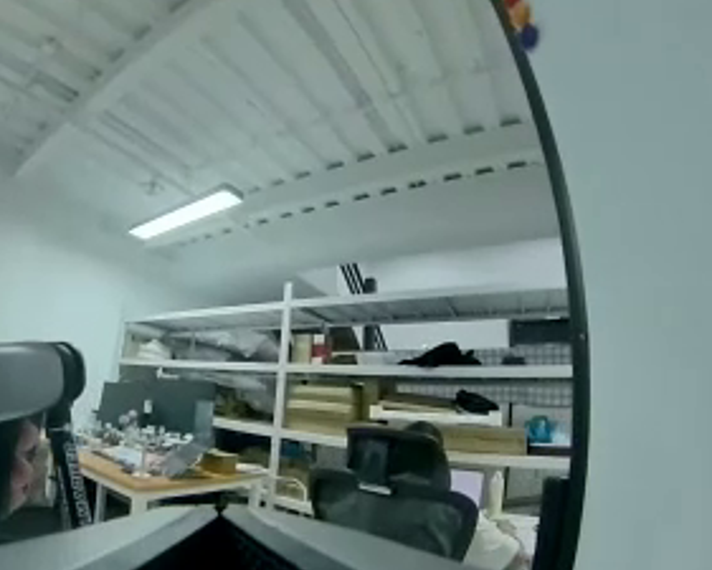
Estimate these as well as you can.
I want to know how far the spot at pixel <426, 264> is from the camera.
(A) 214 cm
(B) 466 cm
(B) 466 cm
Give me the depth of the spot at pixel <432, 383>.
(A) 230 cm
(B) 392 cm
(A) 230 cm
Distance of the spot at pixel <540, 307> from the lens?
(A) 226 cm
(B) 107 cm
(A) 226 cm
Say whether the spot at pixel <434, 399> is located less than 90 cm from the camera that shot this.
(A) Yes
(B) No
(B) No
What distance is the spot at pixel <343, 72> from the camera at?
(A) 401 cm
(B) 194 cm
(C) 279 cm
(B) 194 cm
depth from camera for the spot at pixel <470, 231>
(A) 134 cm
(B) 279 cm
(B) 279 cm
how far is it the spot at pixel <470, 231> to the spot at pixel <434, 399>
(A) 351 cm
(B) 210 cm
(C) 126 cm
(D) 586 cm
(C) 126 cm
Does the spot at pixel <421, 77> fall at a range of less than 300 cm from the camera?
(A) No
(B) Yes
(B) Yes
